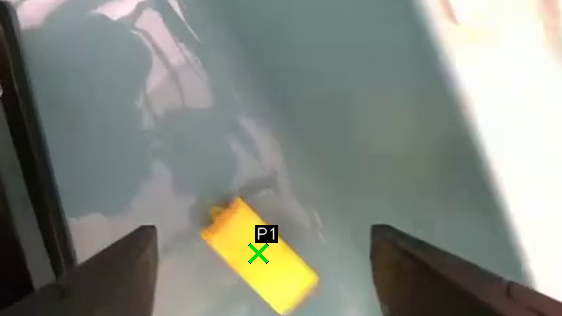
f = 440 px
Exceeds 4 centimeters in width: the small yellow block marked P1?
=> no
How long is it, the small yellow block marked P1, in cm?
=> roughly 4.3 centimeters
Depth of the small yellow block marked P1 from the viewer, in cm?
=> roughly 14.7 centimeters
